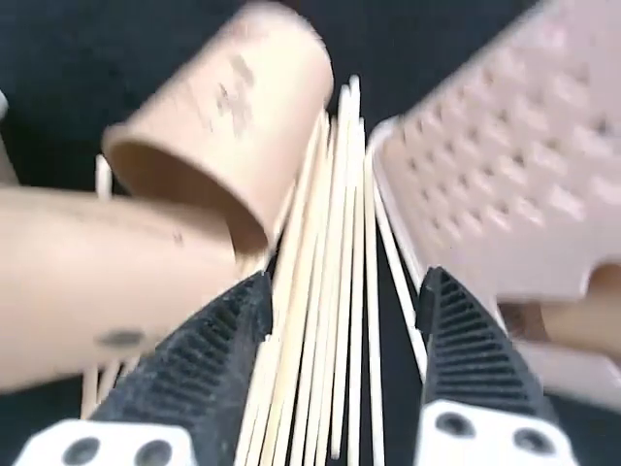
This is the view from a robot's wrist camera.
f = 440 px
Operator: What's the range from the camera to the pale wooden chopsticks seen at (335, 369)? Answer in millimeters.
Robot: I'd estimate 227 millimeters.
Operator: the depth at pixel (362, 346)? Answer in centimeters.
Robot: 23.3 centimeters or so.
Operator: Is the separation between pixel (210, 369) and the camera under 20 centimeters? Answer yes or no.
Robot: yes
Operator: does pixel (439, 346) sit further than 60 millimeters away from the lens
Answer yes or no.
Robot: yes
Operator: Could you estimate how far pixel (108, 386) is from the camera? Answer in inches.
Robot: I'd estimate 7.7 inches.
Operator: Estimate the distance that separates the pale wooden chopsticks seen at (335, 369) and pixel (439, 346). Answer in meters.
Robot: Approximately 0.135 meters.
